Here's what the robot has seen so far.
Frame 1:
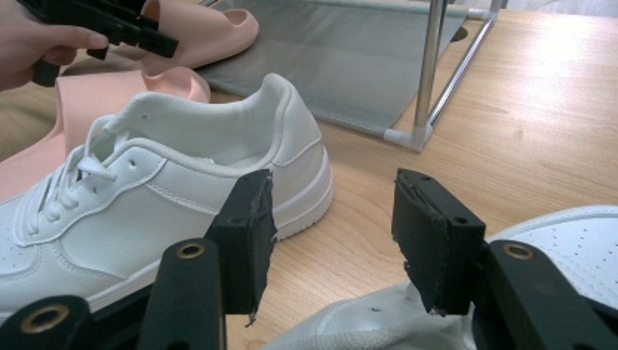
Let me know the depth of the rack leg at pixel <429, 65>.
Roughly 8.7 inches.

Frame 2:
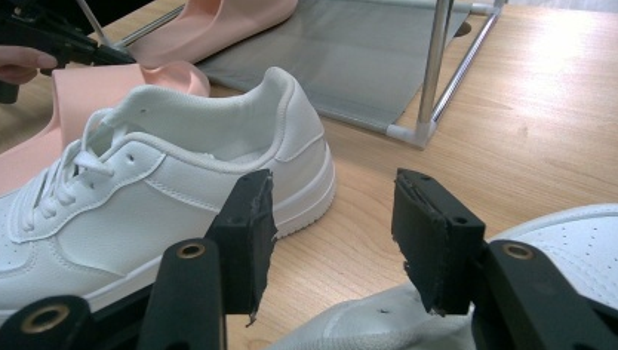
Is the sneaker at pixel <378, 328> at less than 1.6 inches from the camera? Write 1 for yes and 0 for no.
0

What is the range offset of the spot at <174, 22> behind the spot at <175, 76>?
The gap is 4.9 inches.

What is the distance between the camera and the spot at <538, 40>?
Looks like 13.9 inches.

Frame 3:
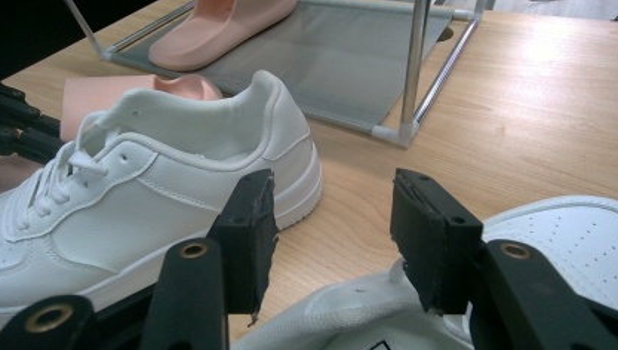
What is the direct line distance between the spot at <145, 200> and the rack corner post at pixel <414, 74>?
7.8 inches

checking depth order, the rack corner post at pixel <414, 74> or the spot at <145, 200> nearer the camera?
Should be the spot at <145, 200>.

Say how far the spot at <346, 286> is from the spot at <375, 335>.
It's about 1.5 inches.

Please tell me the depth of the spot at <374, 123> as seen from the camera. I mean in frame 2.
It's about 11.5 inches away.

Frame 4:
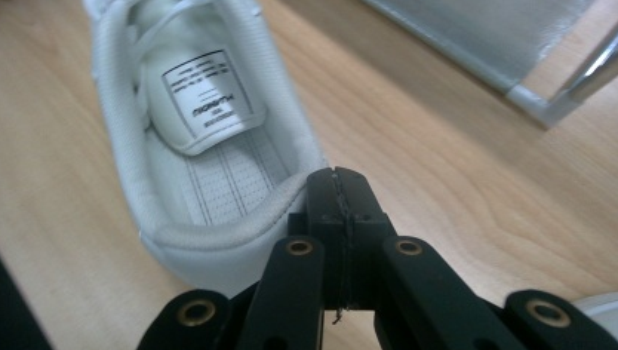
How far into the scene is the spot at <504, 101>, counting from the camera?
About 8.7 inches.

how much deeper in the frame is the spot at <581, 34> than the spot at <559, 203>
I'd say 1.8 inches.

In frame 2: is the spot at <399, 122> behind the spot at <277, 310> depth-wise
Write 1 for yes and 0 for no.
1

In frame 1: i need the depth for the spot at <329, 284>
About 8.4 inches.

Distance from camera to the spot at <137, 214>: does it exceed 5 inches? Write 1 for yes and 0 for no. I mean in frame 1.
1

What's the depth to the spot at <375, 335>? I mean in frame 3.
Roughly 5.3 inches from the viewpoint.

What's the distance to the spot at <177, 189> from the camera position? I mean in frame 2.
Looks like 6.9 inches.

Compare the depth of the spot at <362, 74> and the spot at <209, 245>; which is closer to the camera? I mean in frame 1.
Going with the spot at <209, 245>.

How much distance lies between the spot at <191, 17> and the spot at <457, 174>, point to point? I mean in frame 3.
Close to 16.6 inches.

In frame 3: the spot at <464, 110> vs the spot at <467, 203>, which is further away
It would be the spot at <464, 110>.

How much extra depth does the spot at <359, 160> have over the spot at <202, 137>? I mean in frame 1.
The spot at <359, 160> is 1.9 inches farther back.

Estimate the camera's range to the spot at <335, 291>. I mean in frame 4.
Its depth is about 3.1 inches.

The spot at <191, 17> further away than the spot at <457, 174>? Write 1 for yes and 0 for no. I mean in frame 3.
1

